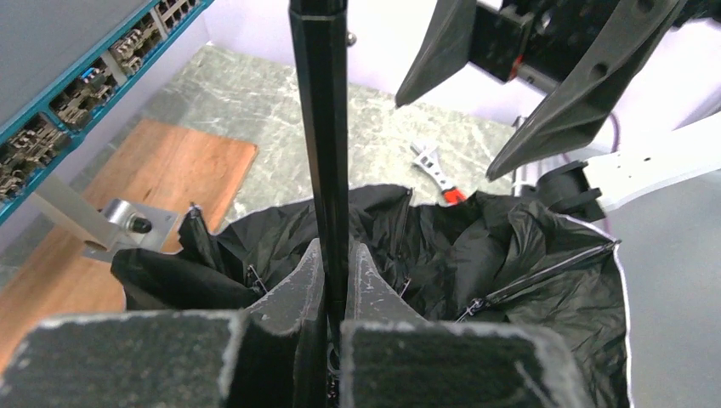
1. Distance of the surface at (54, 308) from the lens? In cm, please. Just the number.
46.8
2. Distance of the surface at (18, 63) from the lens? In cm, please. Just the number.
26.3
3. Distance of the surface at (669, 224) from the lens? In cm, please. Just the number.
64.8
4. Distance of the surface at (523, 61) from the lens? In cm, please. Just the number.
26.6
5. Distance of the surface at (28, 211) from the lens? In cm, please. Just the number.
53.8
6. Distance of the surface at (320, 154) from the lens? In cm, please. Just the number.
6.8
